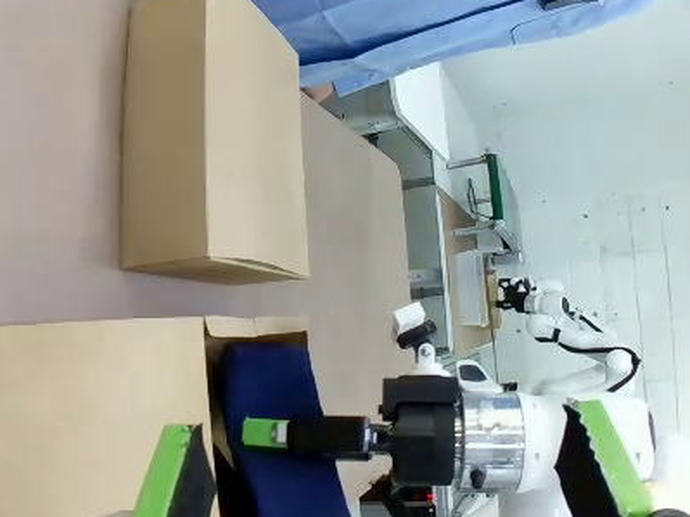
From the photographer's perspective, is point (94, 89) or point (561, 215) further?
point (561, 215)

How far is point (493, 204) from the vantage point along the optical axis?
7.165ft

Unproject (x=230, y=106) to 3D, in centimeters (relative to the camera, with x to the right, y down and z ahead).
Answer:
(-9.3, -12.4, 49.5)

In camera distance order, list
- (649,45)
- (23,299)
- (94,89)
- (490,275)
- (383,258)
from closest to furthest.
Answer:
(23,299), (94,89), (383,258), (490,275), (649,45)

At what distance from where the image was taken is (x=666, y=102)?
133.93 inches

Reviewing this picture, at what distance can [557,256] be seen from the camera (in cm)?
353.7

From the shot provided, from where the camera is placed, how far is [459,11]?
32.80 inches

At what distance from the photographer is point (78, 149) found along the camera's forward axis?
446mm

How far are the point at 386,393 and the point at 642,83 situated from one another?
3.514m

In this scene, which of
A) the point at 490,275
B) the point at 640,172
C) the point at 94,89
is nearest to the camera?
the point at 94,89

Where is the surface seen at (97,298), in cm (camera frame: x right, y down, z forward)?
(-18.9, 3.0, 45.3)

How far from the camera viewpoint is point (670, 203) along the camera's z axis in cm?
334.5

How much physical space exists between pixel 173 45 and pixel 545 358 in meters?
3.254

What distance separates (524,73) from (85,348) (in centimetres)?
339.6

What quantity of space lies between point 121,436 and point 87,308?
122 mm

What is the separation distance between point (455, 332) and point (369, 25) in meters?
1.503

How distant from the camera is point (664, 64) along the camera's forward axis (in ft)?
10.319

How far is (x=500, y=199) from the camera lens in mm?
2193

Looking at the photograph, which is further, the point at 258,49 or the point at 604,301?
the point at 604,301

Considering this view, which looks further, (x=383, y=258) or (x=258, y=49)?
(x=383, y=258)

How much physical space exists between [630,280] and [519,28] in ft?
9.472

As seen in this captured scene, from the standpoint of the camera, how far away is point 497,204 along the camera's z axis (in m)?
2.185

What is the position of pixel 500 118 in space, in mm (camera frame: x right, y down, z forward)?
(957, -866, 3727)
